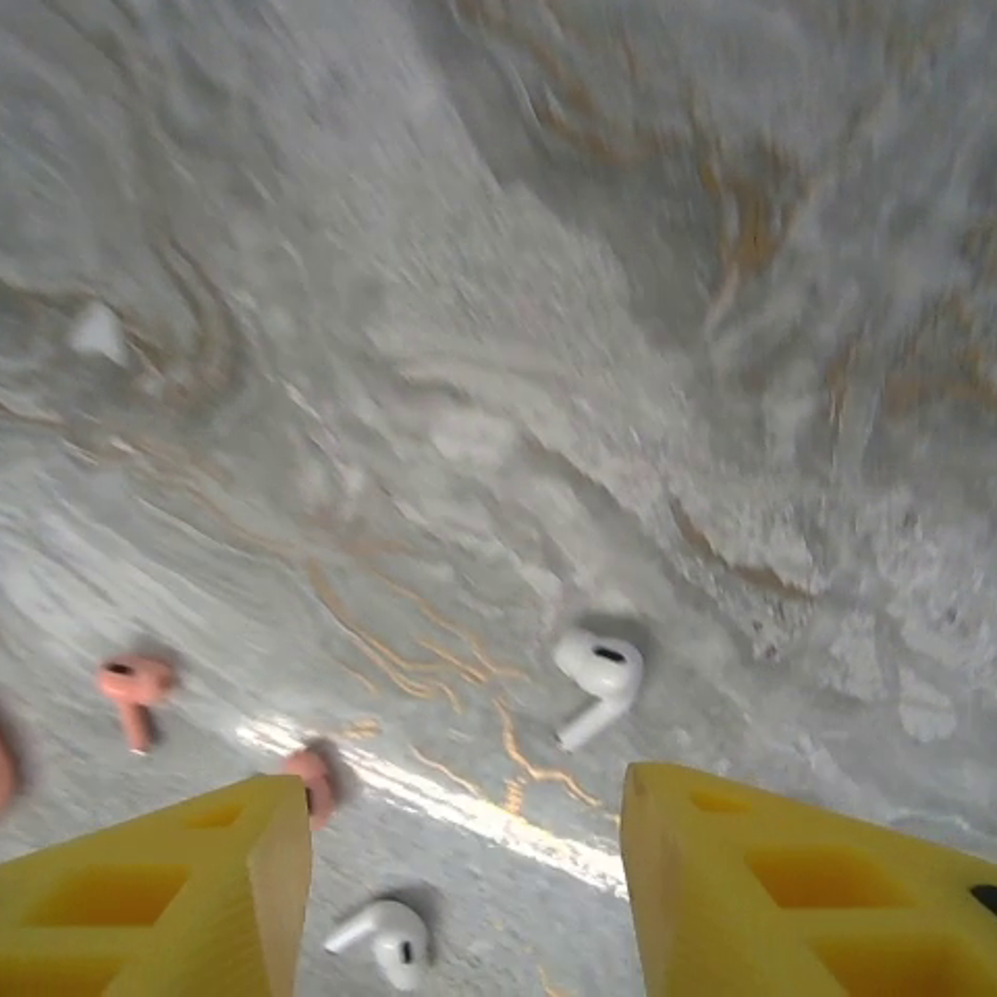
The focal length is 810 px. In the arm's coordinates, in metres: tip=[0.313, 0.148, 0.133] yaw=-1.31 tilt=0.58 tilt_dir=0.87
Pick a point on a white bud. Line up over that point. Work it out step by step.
White bud: pixel (595, 676)
Going straight down, the gripper lands at: (625, 646)
Offset right in the image: about -0.008 m
Offset up in the image: about -0.008 m
Image right, in the arm's axes = (cos(yaw), sin(yaw)) = (cos(-1.31), sin(-1.31)) = (0.258, -0.966)
Image up, in the arm's axes = (-sin(yaw), cos(yaw)) = (0.966, 0.258)
Move = offset right * image right + offset up * image up = -0.008 * (0.258, -0.966) + (-0.008) * (0.966, 0.258) = (-0.010, 0.006) m
New position = tip + move = (0.313, 0.148) + (-0.010, 0.006) = (0.303, 0.154) m
Distance to move = sqrt((-0.010)^2 + 0.006^2) = 0.012 m
Lined up before moving (within 0.02 m)? 0.012 < 0.02, so yes
